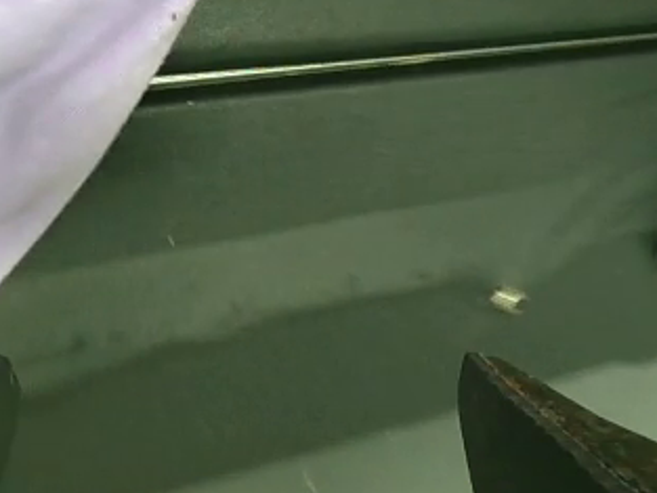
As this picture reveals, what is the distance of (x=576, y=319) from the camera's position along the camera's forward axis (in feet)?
0.987

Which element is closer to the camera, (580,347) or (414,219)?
(414,219)

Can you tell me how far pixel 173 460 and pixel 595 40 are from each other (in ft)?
0.574

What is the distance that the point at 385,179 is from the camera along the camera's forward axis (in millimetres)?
230

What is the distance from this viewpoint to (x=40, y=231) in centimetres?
18.7

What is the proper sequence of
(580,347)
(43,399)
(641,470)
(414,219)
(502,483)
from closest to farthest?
1. (641,470)
2. (502,483)
3. (43,399)
4. (414,219)
5. (580,347)

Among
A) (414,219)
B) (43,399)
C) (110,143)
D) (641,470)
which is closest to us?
(641,470)

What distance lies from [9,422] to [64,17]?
0.082 metres

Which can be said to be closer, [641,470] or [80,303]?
[641,470]

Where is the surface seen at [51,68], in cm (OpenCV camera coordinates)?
(-5.8, -3.7, 16.8)

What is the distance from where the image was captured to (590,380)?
1.064 feet

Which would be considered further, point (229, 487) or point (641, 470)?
point (229, 487)

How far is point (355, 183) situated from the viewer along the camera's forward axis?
226mm

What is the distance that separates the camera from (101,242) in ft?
0.650

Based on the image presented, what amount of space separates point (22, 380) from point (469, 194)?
13.7cm

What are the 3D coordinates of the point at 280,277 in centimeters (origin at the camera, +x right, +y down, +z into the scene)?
(-1.4, 0.9, 22.9)

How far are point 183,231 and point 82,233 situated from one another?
0.085 ft

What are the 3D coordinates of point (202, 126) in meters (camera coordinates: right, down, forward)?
(-0.030, -0.028, 0.197)

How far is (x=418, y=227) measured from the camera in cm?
24.4

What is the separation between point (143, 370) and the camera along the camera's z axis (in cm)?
22.3

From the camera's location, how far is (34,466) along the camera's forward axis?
22.0 cm

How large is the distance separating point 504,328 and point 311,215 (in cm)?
9.6

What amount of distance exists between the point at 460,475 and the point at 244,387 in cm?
11.4
